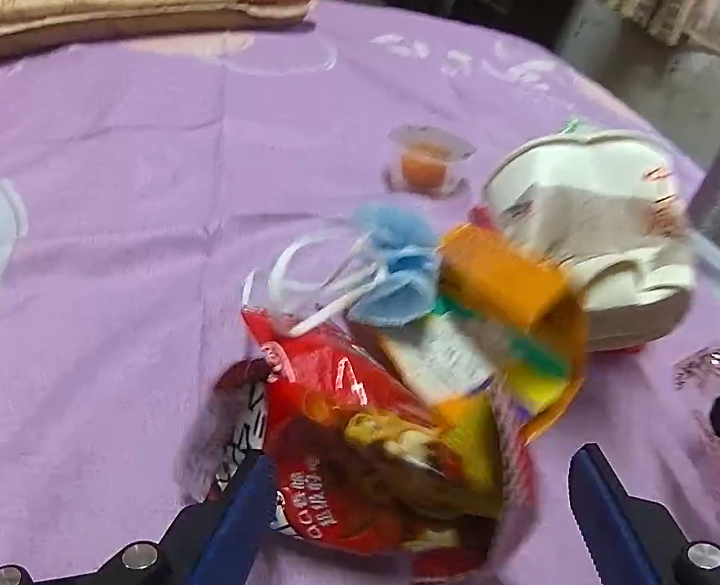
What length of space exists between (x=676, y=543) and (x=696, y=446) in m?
0.177

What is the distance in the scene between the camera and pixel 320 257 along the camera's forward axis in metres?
0.250

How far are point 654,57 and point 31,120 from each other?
1.674 m

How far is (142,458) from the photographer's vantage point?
6.10 inches

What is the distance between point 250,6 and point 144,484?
56.2cm

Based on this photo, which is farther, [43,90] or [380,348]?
[43,90]

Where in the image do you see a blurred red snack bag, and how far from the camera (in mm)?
(377, 456), 121 mm

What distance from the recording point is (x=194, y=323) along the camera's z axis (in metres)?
0.204

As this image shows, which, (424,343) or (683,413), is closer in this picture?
(424,343)

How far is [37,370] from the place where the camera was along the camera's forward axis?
170mm

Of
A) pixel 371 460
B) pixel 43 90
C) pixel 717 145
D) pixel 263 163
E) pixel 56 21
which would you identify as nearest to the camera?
pixel 371 460

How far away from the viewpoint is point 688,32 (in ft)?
3.665

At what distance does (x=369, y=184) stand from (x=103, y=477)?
0.232 metres

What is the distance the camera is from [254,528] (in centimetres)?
9.7

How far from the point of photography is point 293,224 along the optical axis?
0.266 meters

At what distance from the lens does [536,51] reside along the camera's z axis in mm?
747

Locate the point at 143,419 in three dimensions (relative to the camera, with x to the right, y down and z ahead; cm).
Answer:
(-8.0, 4.4, 16.7)

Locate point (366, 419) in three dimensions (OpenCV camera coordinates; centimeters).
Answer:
(0.1, 3.2, 12.6)
